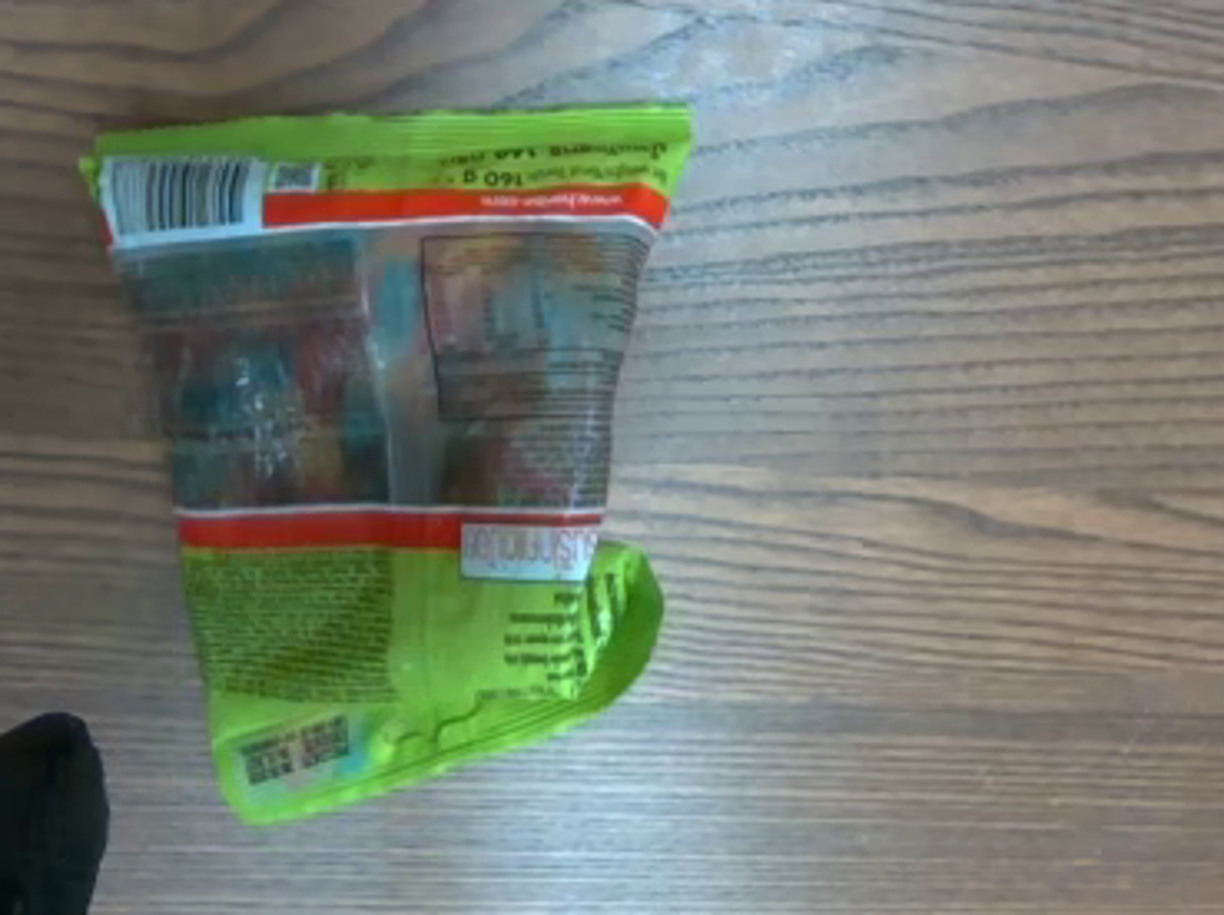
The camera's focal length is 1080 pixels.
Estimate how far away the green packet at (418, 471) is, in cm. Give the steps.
True size ≈ 16.0 cm
Edges: (383, 116), (448, 766)
Apparent size = √((448 - 383)² + (766 - 116)²) = 653 px
Depth = focal length × true size / apparent size = 1080 × 16.0 / 653 = 26.5 cm
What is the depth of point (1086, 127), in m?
0.30
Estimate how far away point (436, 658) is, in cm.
24.9
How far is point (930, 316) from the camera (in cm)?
30.5
